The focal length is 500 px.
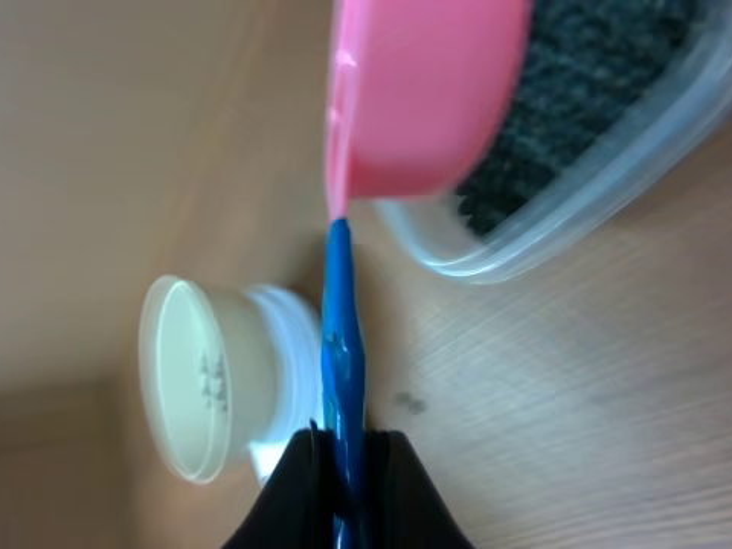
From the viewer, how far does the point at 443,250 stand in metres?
0.234

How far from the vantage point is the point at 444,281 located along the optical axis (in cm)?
32.3

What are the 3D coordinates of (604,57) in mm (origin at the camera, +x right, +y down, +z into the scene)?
(99, -90, 205)

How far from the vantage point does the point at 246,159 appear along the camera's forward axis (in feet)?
1.755

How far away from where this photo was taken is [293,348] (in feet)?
1.303

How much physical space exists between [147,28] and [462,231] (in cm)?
40.9

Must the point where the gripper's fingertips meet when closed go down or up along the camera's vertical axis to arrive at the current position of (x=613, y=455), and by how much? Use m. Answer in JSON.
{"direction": "down", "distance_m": 0.054}

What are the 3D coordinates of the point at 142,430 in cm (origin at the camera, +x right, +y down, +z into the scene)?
(-41.3, 28.9, 90.0)

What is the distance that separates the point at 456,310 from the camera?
31.6 centimetres

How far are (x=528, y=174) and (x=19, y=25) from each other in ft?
1.522

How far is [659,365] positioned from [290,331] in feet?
0.864

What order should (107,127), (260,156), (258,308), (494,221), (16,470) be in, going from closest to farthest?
(494,221) → (258,308) → (260,156) → (107,127) → (16,470)

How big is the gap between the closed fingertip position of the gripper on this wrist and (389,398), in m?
0.281

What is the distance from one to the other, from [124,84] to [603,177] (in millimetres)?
511

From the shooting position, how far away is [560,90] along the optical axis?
8.73 inches

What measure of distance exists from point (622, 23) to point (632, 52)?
1.3 cm

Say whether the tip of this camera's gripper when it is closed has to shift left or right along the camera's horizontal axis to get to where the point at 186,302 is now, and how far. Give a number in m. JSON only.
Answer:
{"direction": "left", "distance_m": 0.162}

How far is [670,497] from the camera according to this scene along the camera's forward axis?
0.224 meters

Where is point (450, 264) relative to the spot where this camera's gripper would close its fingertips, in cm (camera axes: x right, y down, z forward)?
(4.0, -3.9, 13.0)

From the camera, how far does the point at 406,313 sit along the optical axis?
13.83 inches

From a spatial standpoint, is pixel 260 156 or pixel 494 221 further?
pixel 260 156

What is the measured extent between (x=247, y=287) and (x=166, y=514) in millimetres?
502

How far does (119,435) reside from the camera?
104.2 centimetres

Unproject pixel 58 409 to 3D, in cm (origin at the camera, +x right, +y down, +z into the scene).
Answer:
(-64.1, 28.2, 101.0)

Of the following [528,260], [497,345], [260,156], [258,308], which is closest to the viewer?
[528,260]

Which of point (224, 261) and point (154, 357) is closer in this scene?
point (154, 357)

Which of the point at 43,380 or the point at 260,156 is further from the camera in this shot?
the point at 43,380
